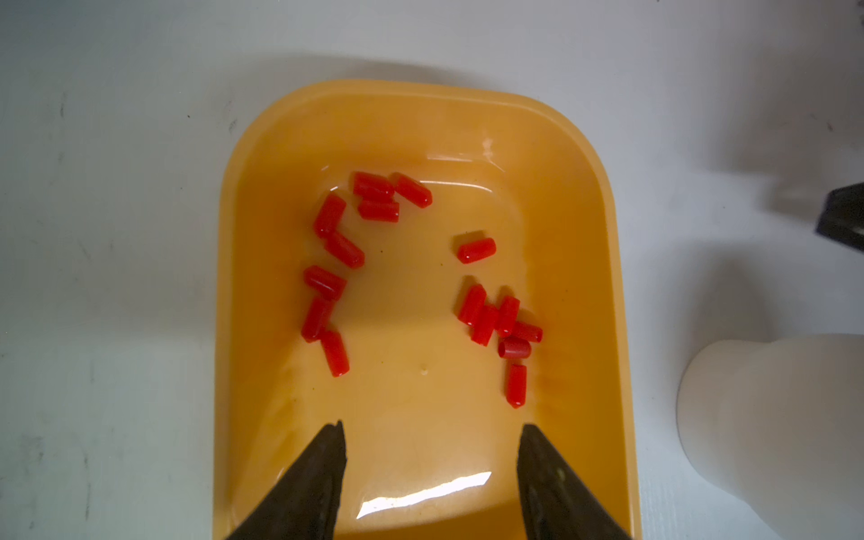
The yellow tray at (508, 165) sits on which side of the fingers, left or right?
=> right
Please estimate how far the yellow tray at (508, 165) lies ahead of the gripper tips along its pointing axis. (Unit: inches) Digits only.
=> 4.8
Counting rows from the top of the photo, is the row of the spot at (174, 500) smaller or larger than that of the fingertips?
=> larger
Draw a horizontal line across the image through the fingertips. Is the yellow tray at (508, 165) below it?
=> no
